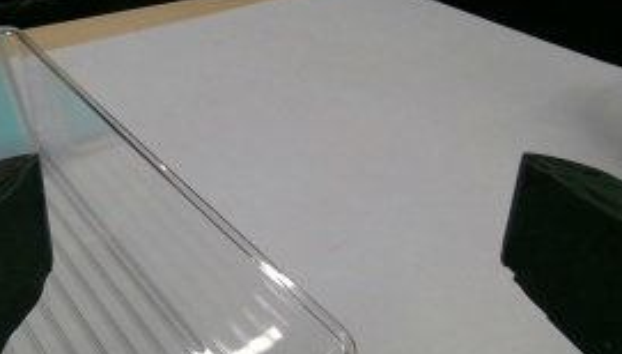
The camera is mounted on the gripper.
Taking depth into account, what's the distance between pixel (294, 332) and pixel (159, 283) (centimetres)? Tell me briefly.
Answer:
The segment joining pixel (294, 332) and pixel (159, 283) has a length of 6.8cm.
What's the depth to pixel (159, 283) (centimetres)? Tell me briefly.
Answer:
The camera is separated from pixel (159, 283) by 23.2cm.
What is the distance between pixel (28, 180) and pixel (487, 37), measured point to point (centimetres)? Tell me briefly.
Answer:
Pixel (28, 180) and pixel (487, 37) are 59.0cm apart.
